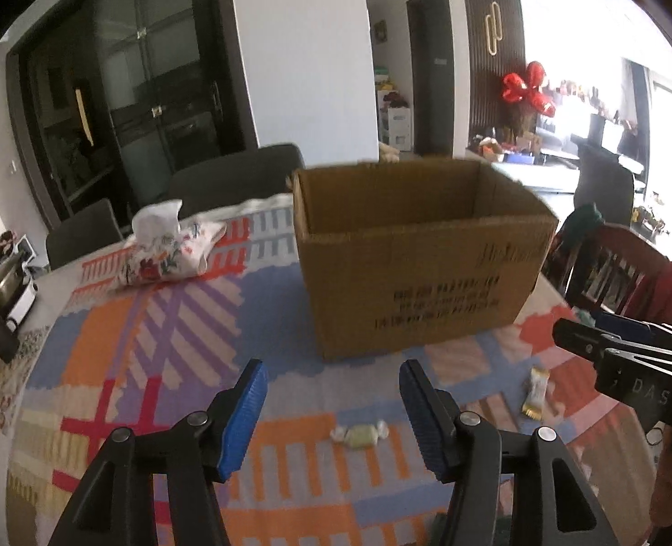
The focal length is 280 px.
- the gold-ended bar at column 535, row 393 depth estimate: 8 inches.
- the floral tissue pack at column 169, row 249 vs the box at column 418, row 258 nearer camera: The box.
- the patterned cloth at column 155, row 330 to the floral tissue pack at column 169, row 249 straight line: 5 inches.
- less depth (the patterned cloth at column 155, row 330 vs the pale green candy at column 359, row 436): The pale green candy.
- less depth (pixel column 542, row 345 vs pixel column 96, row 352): Pixel column 542, row 345.
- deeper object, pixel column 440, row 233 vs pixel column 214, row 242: Pixel column 214, row 242.
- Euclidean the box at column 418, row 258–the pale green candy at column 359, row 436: 6 inches.
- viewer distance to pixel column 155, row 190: 51 inches.
